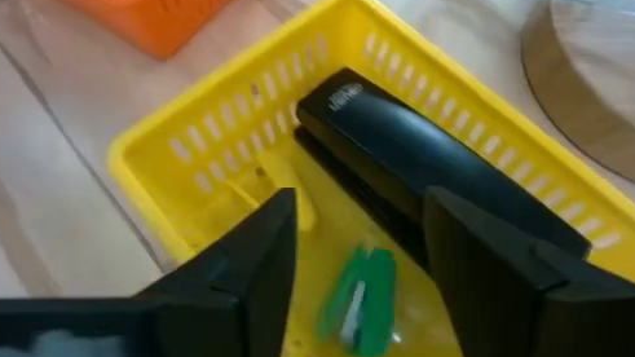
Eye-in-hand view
<question>Would shoving the dark stapler at <417, 161> rightward bring it closer to the middle of the picture?</question>
<answer>No</answer>
<question>Compared with the right side of the image, does the left side show less or more of the yellow bin at <177, 148>?</question>
<answer>More</answer>
